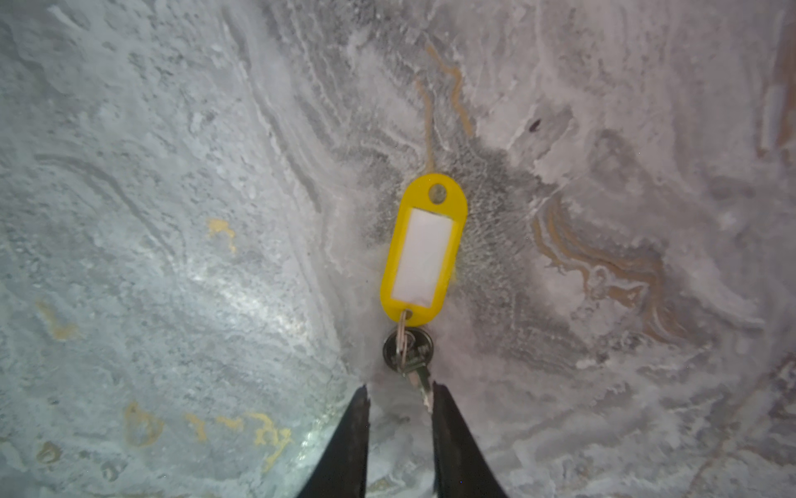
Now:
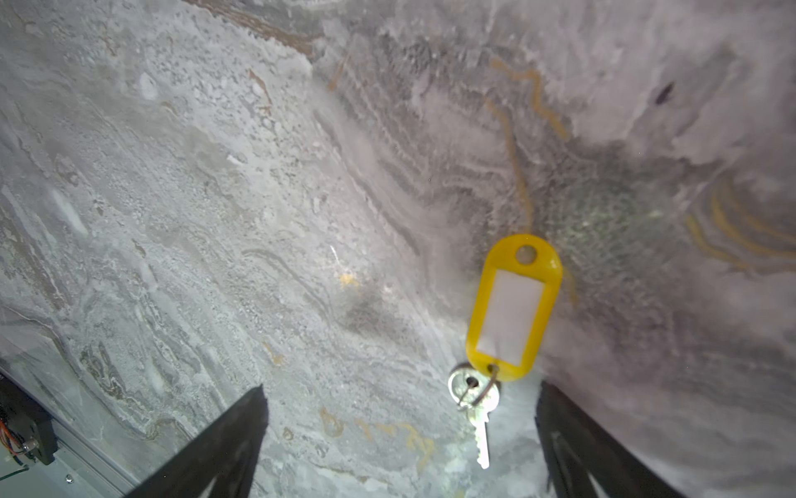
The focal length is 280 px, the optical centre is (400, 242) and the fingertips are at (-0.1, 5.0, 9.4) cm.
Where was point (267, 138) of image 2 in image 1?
[137, 11]
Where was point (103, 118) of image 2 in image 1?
out of view
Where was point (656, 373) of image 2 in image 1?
[499, 344]
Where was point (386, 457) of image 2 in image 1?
[221, 462]
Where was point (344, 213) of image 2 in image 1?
[236, 143]
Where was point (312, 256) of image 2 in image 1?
[171, 187]
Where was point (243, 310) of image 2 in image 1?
[8, 248]
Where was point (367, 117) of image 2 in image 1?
[293, 44]
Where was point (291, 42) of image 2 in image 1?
out of view
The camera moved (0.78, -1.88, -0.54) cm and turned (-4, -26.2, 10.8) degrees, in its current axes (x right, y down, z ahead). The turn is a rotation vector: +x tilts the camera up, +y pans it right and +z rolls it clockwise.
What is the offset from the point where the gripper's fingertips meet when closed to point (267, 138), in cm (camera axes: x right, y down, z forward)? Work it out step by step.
In image 1: (137, 11)
Lens distortion: small
Corrected for the turn = (137, 11) rotated by (4, 26.2, -10.8) degrees = (279, 77)
Disparity in y = 77 - 138 = -61 px
Pixels from centre = 77 - 242 = -165 px
Depth = (focal length * move down - pixels from centre * move ahead) / disparity = (280 * (-1.88) - (-165) * (-0.54)) / (-61) = (-526.4 - 89.1) / (-61) = -615.5 / (-61) = 10.1 cm
Right of the camera ≈ -4.8 cm
Down from the camera ≈ -3.5 cm
Offset = (right, down, depth) - fingertips = (-4.8, -3.5, 10.1) - (-0.1, 5.0, 9.4) = (-4.7, -8.5, 0.7) cm
Between the fingers? no
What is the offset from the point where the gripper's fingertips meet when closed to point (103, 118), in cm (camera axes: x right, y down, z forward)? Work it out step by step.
In image 1: out of view, so can't triangulate
Depth by eye ≈ 13.8 cm
Right of the camera ≈ -14.7 cm
Down from the camera ≈ -5.7 cm
Offset = (right, down, depth) - fingertips = (-14.7, -5.7, 13.8) - (-0.1, 5.0, 9.4) = (-14.6, -10.7, 4.4) cm
Between the fingers? no
